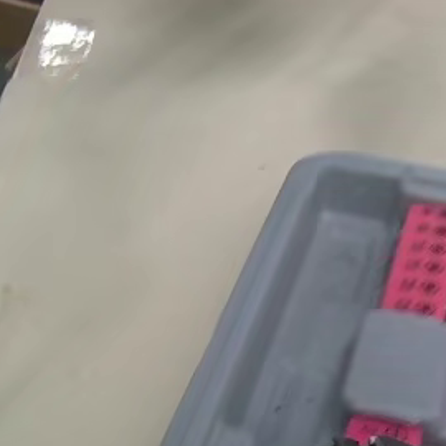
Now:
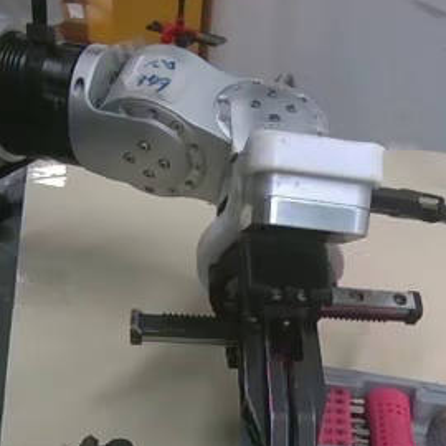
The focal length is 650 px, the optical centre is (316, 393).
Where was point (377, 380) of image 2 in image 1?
out of view
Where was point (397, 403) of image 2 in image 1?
out of view
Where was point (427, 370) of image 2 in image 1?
out of view
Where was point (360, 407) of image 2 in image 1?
out of view
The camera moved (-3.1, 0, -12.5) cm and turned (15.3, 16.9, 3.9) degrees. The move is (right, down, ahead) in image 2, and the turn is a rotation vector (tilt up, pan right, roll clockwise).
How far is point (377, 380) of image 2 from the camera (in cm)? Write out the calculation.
In image 1: out of view, so can't triangulate
Depth by eye ≈ 32.0 cm
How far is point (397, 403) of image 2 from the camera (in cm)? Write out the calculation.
In image 1: out of view, so can't triangulate
Depth by eye ≈ 31.1 cm
